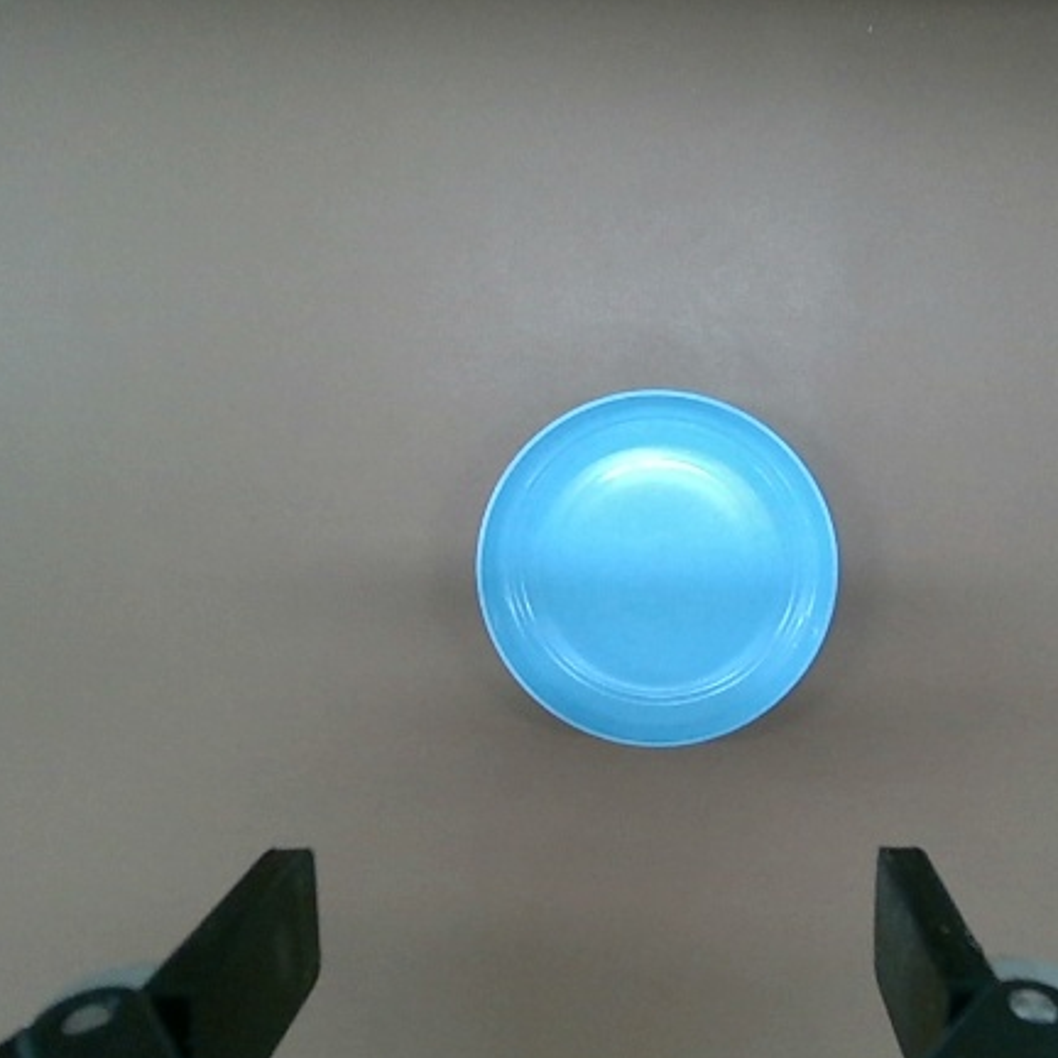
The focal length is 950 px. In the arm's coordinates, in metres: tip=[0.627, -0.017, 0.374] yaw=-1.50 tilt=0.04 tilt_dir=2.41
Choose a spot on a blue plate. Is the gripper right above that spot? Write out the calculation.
Blue plate: pixel (660, 542)
Spot straight below the gripper: (662, 541)
Offset right in the image ≈ -0.002 m
Offset up in the image ≈ 0.000 m
Image right, in the arm's axes = (cos(yaw), sin(yaw)) = (cos(-1.50), sin(-1.50)) = (0.071, -0.997)
Image up, in the arm's axes = (-sin(yaw), cos(yaw)) = (0.997, 0.071)
Move = offset right * image right + offset up * image up = -0.002 * (0.071, -0.997) + 0.000 * (0.997, 0.071) = (0.000, 0.002) m
Goal = tip + move = (0.627, -0.017) + (0.000, 0.002) = (0.627, -0.015) m
Length of the move = sqrt(0.000^2 + 0.002^2) = 0.002 m
Lined up (within 0.02 m)? 0.002 < 0.02, so yes
